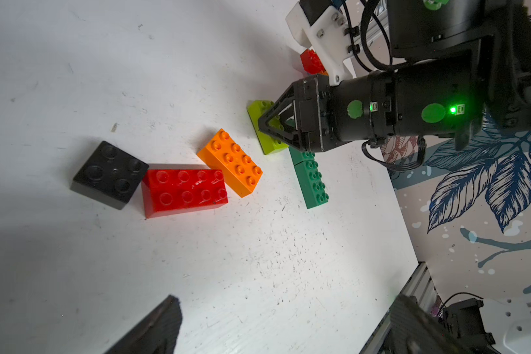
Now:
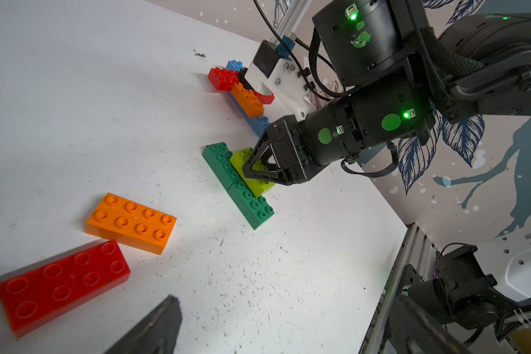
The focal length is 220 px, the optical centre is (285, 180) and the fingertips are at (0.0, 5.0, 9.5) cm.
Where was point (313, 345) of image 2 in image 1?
[331, 326]
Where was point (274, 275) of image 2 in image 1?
[314, 254]
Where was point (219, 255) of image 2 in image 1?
[280, 218]
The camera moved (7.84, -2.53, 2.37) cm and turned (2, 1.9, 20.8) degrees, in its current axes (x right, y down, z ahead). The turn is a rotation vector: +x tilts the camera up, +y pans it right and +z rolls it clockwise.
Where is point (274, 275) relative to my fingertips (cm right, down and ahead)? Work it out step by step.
Match in image 1: (314, 254)
Lens distortion: small
Corrected for the turn = (314, 254) rotated by (-2, -1.9, -20.8) degrees = (333, 248)
Disparity in x = 333 - 274 = 59 px
Pixels from centre = 333 - 285 = 48 px
Depth = (focal length * move right - pixels from centre * move ahead) / disparity = (220 * 7.84 - 48 * 2.37) / 59 = (1724.8 - 113.76) / 59 = 1611.04 / 59 = 27.3 cm
Right of the camera ≈ -1.4 cm
Down from the camera ≈ 11.0 cm
From the fingertips = (right, down, depth) - fingertips = (-1.4, 11.0, 27.3) - (0.0, 5.0, 9.5) = (-1.4, 6.0, 17.8) cm
Between the fingers? no
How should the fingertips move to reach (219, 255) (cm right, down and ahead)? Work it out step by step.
Match in image 1: (280, 218)
Lens distortion: small
Corrected for the turn = (280, 218) rotated by (-2, -1.9, -20.8) degrees = (288, 226)
Disparity in x = 288 - 219 = 69 px
Pixels from centre = 288 - 285 = 3 px
Depth = (focal length * move right - pixels from centre * move ahead) / disparity = (220 * 7.84 - 3 * 2.37) / 69 = (1724.8 - 7.11) / 69 = 1717.69 / 69 = 24.9 cm
Right of the camera ≈ -7.5 cm
Down from the camera ≈ 7.9 cm
From the fingertips = (right, down, depth) - fingertips = (-7.5, 7.9, 24.9) - (0.0, 5.0, 9.5) = (-7.5, 2.9, 15.4) cm
Between the fingers? no
